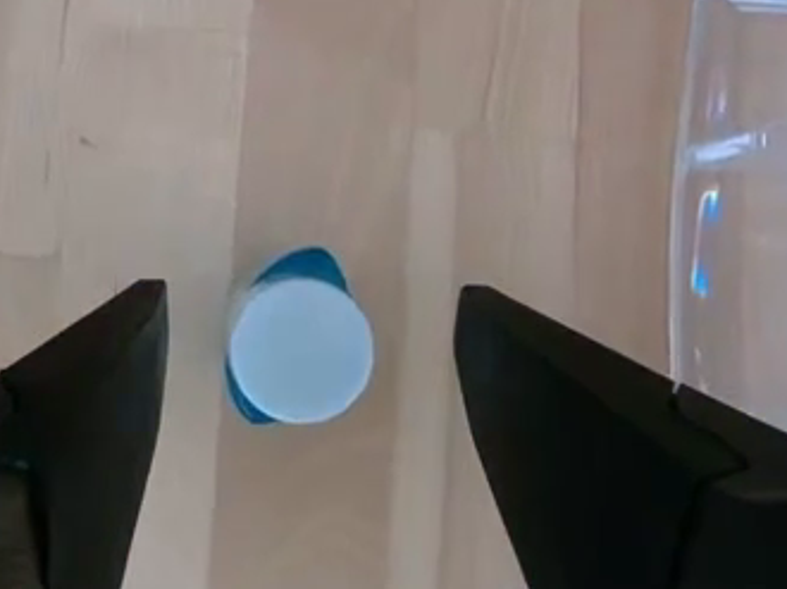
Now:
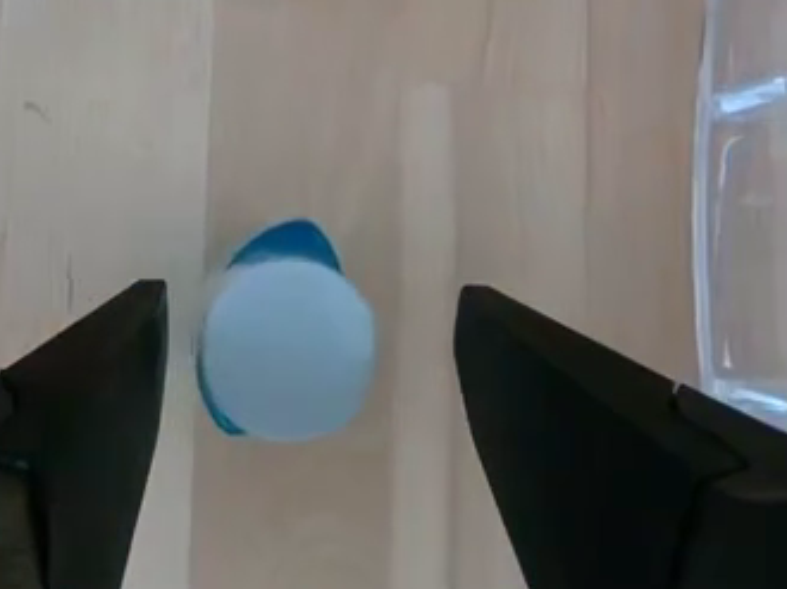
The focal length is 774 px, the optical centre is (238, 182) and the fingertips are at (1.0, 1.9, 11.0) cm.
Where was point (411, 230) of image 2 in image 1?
[414, 256]
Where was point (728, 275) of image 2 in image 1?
[700, 305]
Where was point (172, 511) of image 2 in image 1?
[194, 496]
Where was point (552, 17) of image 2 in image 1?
[546, 75]
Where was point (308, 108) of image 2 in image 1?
[327, 147]
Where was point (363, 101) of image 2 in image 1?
[376, 142]
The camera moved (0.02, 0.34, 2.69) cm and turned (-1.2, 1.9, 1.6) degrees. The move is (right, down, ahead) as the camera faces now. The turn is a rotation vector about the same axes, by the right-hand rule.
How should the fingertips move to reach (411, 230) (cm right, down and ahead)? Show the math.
Match in image 1: (414, 256)
Lens distortion: small
Corrected for the turn = (414, 256) rotated by (1.2, -1.9, -1.6) degrees = (389, 235)
Disparity in x = 389 − 411 = -22 px
Pixels from centre = 389 − 238 = 151 px
Depth = (focal length × move right − pixels from centre × move ahead) ÷ disparity = (774 × 0.02 − 151 × 2.69) ÷ (-22) = (15.48 − 406.19) ÷ (-22) = -390.71 ÷ (-22) = 17.8 cm
Right of the camera = (x − centre x) × depth ÷ focal length = (411 − 238) × 17.8 ÷ 774 = 4.0 cm
Down from the camera = (y − centre y) × depth ÷ focal length = (230 − 182) × 17.8 ÷ 774 = 1.1 cm
From the fingertips = (right, down, depth) − fingertips = (4.0, 1.1, 17.8) − (1.0, 1.9, 11.0) = (3.0, -0.8, 6.8) cm
Between the fingers? no
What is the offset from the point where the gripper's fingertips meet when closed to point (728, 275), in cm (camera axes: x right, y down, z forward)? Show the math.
Match in image 1: (700, 305)
Lens distortion: small
Corrected for the turn = (700, 305) rotated by (1.2, -1.9, -1.6) degrees = (668, 274)
Disparity in x = 668 − 728 = -60 px
Pixels from centre = 668 − 238 = 430 px
Depth = (focal length × move right − pixels from centre × move ahead) ÷ disparity = (774 × 0.02 − 430 × 2.69) ÷ (-60) = (15.48 − 1156.7) ÷ (-60) = -1141.22 ÷ (-60) = 19.0 cm
Right of the camera ≈ 12.2 cm
Down from the camera ≈ 2.3 cm
From the fingertips = (right, down, depth) − fingertips = (12.2, 2.3, 19.0) − (1.0, 1.9, 11.0) = (11.2, 0.4, 8.0) cm
Between the fingers? no
